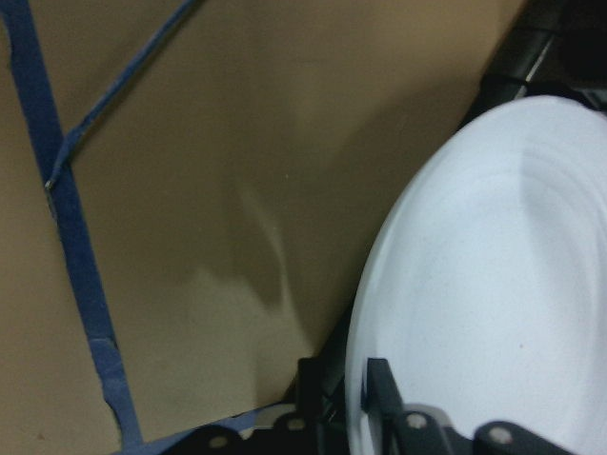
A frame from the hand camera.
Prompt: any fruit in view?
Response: No, there's no fruit in view.

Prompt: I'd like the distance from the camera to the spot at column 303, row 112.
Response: ~17.4 centimeters.

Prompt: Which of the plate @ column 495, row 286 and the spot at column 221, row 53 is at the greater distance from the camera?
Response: The plate @ column 495, row 286.

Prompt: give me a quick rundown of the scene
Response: A round white dish fills the right side, with its rim at the black gripper fingers at the bottom. The surface behind is brown with strips of blue tape on it, and there's something black and shiny behind the dish at the upper right.

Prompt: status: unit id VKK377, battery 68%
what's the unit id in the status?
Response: VKK377

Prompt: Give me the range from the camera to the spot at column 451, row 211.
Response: ~17.4 centimeters.

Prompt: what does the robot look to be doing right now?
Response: It looks like the gripper is handling a round white dish, with its rim between the fingers.

